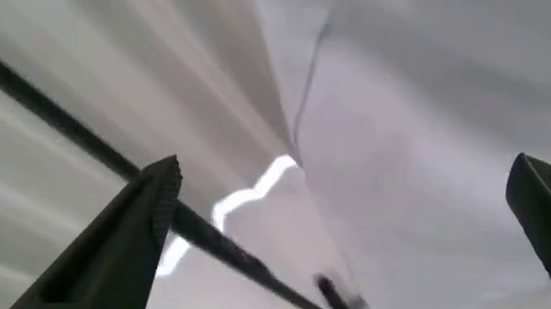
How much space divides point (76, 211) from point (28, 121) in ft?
1.05

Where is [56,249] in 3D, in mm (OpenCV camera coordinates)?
(-634, 280, 1294)

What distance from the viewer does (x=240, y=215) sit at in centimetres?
148.1

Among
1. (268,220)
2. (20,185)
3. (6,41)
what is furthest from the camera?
(268,220)

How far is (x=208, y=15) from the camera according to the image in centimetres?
108.1

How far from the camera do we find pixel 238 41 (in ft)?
3.78

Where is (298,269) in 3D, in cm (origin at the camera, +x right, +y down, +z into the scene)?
(7.1, 34.0, 125.1)

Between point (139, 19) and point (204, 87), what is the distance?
24.6cm

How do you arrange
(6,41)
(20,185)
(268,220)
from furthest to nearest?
(268,220) > (20,185) > (6,41)

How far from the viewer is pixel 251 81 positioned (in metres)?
1.23

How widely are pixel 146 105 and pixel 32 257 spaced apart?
0.56 meters

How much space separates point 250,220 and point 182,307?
35.2 cm

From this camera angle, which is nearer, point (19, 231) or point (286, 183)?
point (19, 231)

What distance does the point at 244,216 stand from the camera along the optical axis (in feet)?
4.82

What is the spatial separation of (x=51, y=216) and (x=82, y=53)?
19.09 inches

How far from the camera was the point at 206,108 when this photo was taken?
1244 mm

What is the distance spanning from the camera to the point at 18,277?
126.0cm

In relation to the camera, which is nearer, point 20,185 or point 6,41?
point 6,41

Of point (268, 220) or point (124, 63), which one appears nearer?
point (124, 63)

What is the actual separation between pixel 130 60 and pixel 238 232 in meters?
0.65

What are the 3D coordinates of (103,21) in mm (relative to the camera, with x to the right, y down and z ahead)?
(-377, -293, 1006)

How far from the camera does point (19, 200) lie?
1163mm

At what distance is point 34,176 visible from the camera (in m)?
1.14
